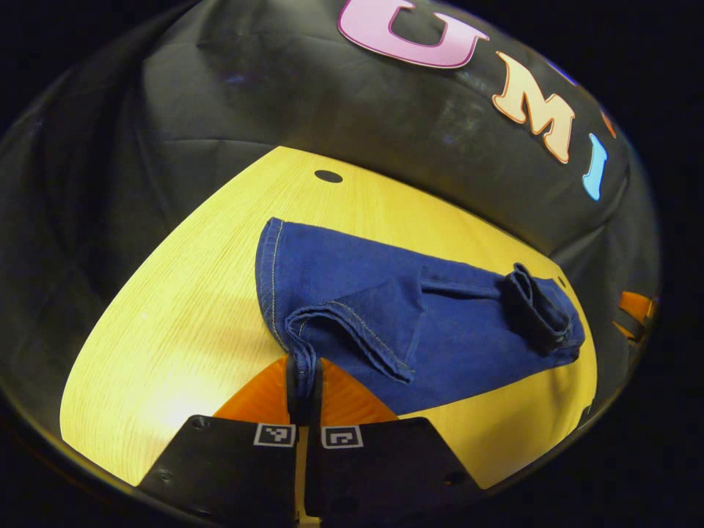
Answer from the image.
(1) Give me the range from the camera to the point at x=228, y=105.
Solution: 0.34 m
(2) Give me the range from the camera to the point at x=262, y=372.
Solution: 0.11 m
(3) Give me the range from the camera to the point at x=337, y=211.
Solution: 0.31 m
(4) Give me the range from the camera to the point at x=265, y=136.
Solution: 0.43 m
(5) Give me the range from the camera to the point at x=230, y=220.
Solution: 0.22 m
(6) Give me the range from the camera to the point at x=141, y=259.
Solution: 0.45 m
